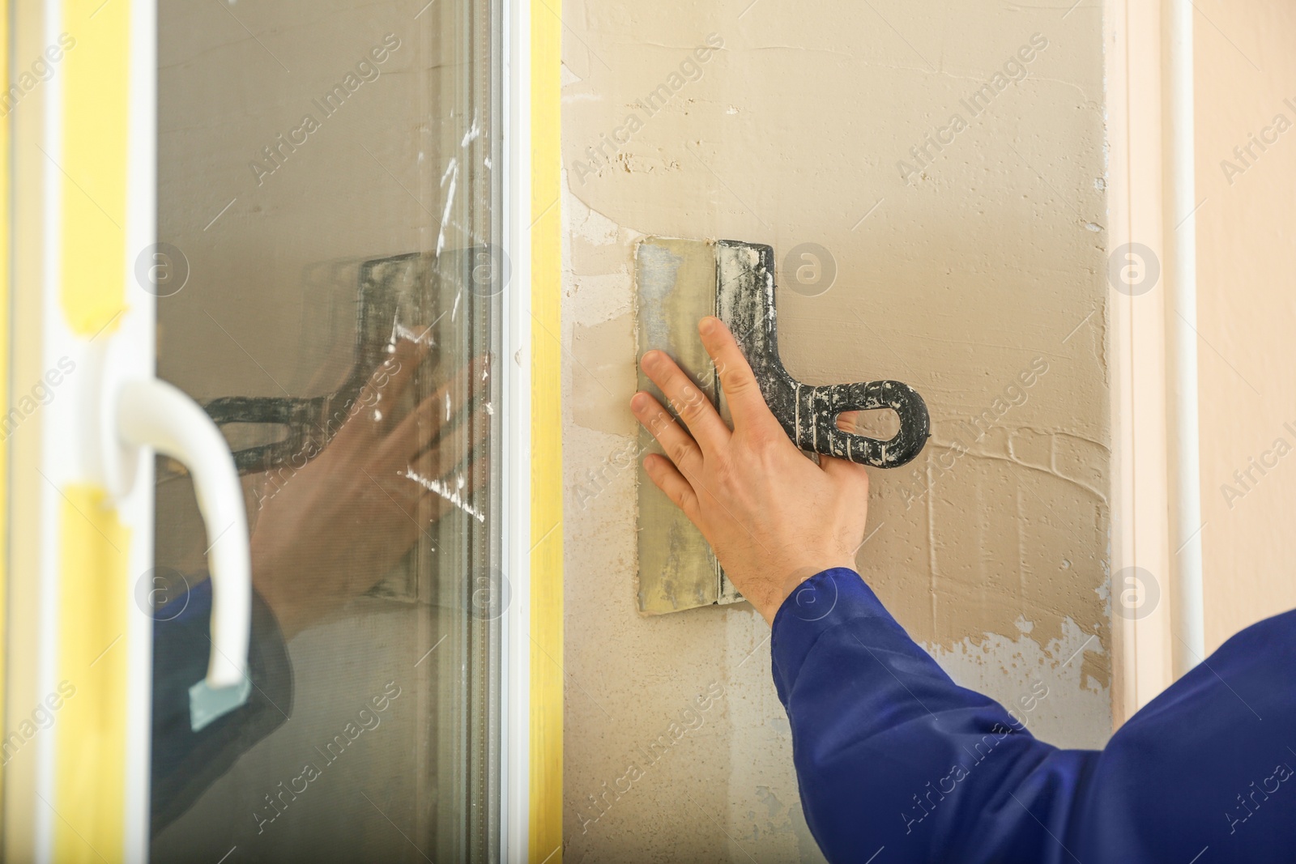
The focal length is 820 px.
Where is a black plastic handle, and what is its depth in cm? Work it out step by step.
Location: (796, 395)
Opposite edges: (718, 242), (897, 466)
Size in pixels = sqrt((897 - 718)^2 + (466 - 242)^2) = 287 px
Real size: about 15.6 cm
Distance = focal length * real size / size in pixels = 820 * 15.6 / 287 = 44.6 cm
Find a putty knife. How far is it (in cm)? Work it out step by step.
Location: (790, 401)
Opposite edges: (731, 600), (742, 242)
Size in pixels = sqrt((742 - 731)^2 + (600 - 242)^2) = 358 px
Real size: about 20.2 cm
Distance = focal length * real size / size in pixels = 820 * 20.2 / 358 = 46.3 cm
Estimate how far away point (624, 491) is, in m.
0.471
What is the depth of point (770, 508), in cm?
43.2
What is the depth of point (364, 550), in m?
0.350
